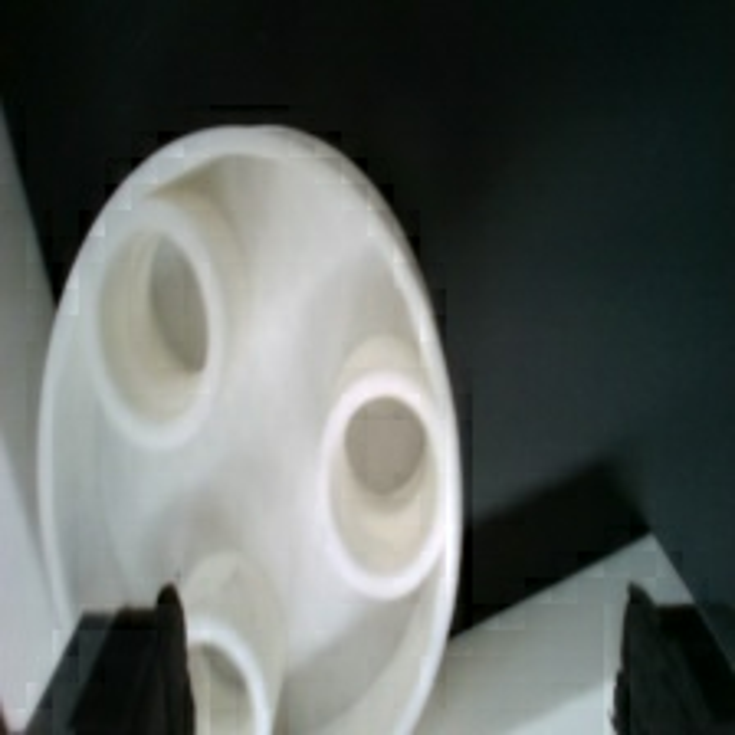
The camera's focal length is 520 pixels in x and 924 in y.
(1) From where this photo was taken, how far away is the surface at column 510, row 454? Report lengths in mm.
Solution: Roughly 150 millimeters
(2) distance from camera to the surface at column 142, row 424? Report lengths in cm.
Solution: Roughly 12.2 centimeters
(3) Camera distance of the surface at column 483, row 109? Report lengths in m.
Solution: Roughly 0.136 meters
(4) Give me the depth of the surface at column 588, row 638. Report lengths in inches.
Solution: Roughly 5.6 inches
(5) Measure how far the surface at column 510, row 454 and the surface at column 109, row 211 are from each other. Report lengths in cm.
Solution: Roughly 10.9 centimeters
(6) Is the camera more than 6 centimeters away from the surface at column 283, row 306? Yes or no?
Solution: Yes
